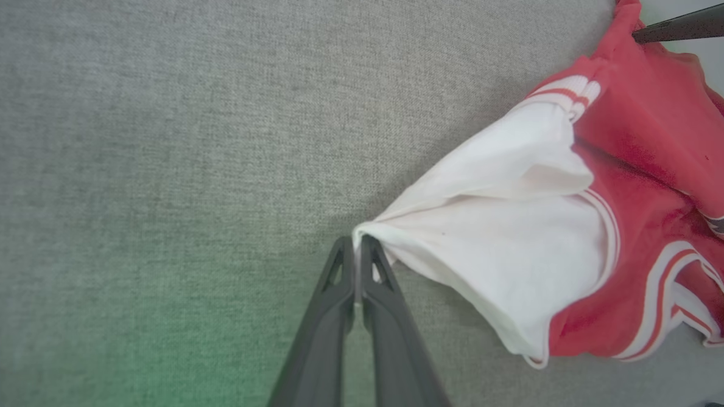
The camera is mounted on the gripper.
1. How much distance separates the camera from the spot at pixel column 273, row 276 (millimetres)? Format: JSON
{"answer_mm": 113}
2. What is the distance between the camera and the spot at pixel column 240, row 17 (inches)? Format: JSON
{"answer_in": 5.0}
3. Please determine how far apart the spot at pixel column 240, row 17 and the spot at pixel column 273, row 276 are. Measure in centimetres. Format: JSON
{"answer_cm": 11.2}
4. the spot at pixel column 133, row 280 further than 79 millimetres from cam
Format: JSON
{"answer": true}
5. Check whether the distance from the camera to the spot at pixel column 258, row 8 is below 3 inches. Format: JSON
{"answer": false}
